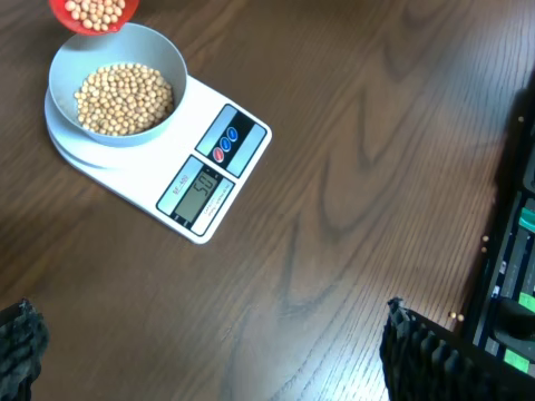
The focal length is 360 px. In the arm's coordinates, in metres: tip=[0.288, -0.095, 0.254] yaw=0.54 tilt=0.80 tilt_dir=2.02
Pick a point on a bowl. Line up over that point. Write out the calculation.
Bowl: pixel (138, 45)
Spot straight below the gripper: (188, 328)
Gap right in the image ≈ -0.060 m
Gap up in the image ≈ 0.260 m
Image right, in the arm's axes = (cos(yaw), sin(yaw)) = (cos(0.54), sin(0.54)) = (0.858, 0.514)
Image up, in the arm's axes = (-sin(yaw), cos(yaw)) = (-0.514, 0.858)
Move = gap right × image right + gap up × image up = -0.060 × (0.858, 0.514) + 0.260 × (-0.514, 0.858) = (-0.185, 0.192) m
New position = tip + move = (0.288, -0.095) + (-0.185, 0.192) = (0.103, 0.097) m
Length of the move = √((-0.185)² + 0.192²) = 0.267 m
Lined up already (within 0.02 m)? 0.267 ≥ 0.02, so no
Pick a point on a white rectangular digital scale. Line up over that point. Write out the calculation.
White rectangular digital scale: pixel (181, 174)
Spot straight below the gripper: (188, 328)
Gap right in the image ≈ -0.013 m
Gap up in the image ≈ 0.147 m
Image right, in the arm's axes = (cos(yaw), sin(yaw)) = (cos(0.54), sin(0.54)) = (0.858, 0.514)
Image up, in the arm's axes = (-sin(yaw), cos(yaw)) = (-0.514, 0.858)
Move = gap right × image right + gap up × image up = -0.013 × (0.858, 0.514) + 0.147 × (-0.514, 0.858) = (-0.087, 0.119) m
New position = tip + move = (0.288, -0.095) + (-0.087, 0.119) = (0.201, 0.024) m
Length of the move = √((-0.087)² + 0.119²) = 0.147 m
Lined up already (within 0.02 m)? 0.147 ≥ 0.02, so no
